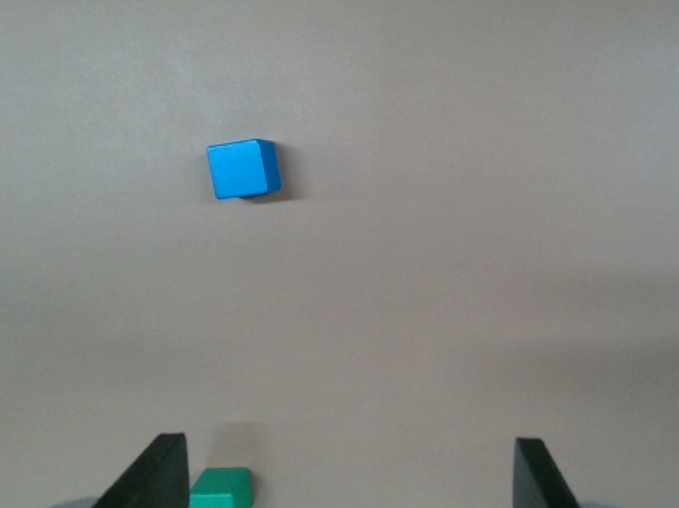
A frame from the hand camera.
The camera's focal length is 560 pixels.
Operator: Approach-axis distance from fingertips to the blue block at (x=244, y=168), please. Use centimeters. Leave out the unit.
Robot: 34.9
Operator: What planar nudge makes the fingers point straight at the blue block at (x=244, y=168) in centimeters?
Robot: 12.0 to the left, 9.4 up
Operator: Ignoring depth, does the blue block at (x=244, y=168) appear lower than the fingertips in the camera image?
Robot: no
